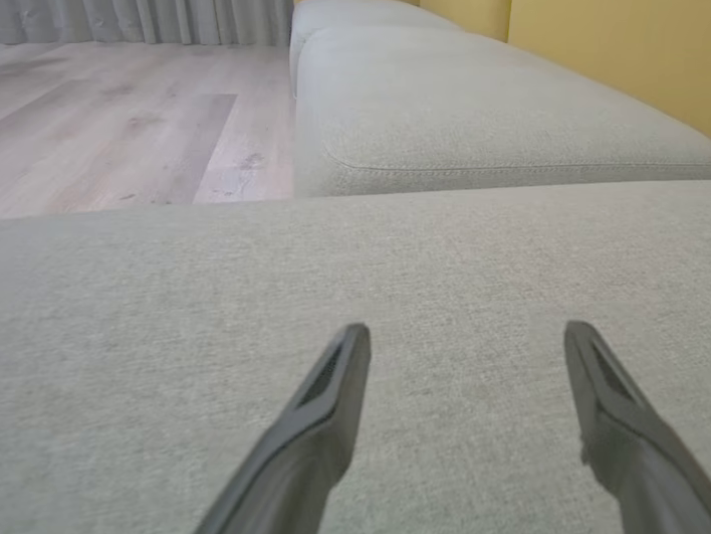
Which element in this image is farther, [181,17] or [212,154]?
[181,17]

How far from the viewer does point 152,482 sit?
0.480 ft

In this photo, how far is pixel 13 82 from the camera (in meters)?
2.345

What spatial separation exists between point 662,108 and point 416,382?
0.823 meters

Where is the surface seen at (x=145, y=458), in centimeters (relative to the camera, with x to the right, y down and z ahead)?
(-6.0, 5.6, 15.4)

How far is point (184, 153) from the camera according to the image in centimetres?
157.0

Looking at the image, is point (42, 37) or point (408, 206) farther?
point (42, 37)

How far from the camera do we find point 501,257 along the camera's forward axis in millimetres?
242

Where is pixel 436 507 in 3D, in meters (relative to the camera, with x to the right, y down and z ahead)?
(0.021, 0.066, 0.129)

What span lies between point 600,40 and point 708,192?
0.755 m

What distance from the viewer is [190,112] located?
6.413ft

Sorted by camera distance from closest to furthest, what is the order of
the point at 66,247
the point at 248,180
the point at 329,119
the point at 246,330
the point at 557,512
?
the point at 557,512 → the point at 246,330 → the point at 66,247 → the point at 329,119 → the point at 248,180

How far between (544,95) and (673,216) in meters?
0.430

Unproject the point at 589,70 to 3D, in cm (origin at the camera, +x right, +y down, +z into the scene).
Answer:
(49.0, -41.9, 98.0)

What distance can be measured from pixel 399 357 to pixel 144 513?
0.089m

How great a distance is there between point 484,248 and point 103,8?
364.4cm

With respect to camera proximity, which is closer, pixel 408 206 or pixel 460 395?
pixel 460 395

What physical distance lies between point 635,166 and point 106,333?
21.48 inches

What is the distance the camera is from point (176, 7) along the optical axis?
3251 mm

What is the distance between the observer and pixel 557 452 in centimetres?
13.9

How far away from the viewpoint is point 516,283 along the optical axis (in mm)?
219

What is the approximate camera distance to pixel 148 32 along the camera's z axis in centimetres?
329.4

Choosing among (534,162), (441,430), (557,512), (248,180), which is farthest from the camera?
(248,180)
